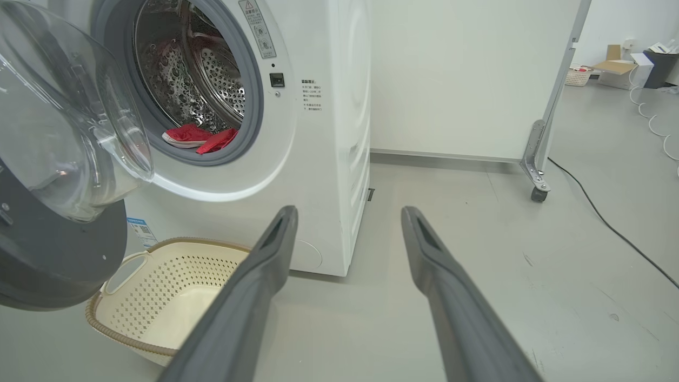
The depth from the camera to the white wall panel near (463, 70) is 80.1 cm.
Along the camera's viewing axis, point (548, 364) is 42.7 cm out.
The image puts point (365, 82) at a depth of 63.3 cm.
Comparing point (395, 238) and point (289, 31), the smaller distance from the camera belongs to point (289, 31).
